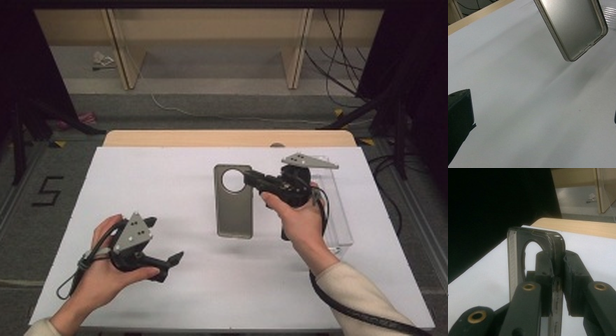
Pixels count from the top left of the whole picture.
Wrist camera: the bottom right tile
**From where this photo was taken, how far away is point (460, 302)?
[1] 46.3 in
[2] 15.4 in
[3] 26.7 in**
[2]

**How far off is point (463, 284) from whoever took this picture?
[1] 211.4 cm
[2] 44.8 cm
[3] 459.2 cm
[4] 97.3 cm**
[2]

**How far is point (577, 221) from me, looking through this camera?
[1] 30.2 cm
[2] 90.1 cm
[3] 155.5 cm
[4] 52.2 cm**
[4]

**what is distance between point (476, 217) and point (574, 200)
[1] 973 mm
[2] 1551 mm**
[2]

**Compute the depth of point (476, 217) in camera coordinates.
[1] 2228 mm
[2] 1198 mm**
[2]

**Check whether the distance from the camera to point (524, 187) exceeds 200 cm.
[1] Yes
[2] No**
[2]

